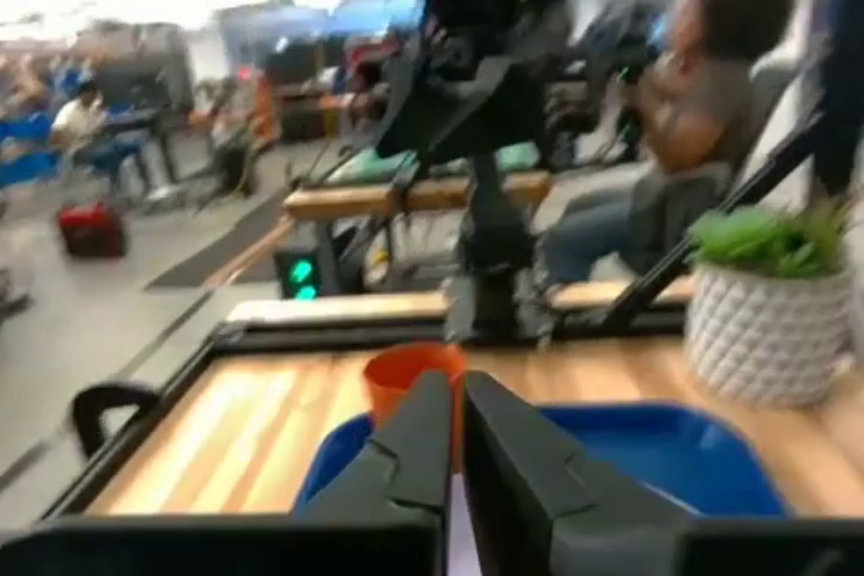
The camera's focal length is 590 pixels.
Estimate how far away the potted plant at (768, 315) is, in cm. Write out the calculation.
Real span ~ 17.3 cm
Opposite edges: (768, 209), (768, 403)
Span in the image = 403 - 209 = 194 px
Distance from the camera = focal length * real span / span in the image = 590 * 17.3 / 194 = 52.6 cm
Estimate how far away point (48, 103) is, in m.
4.96
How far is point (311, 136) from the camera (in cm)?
517.4
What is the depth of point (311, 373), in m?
0.69
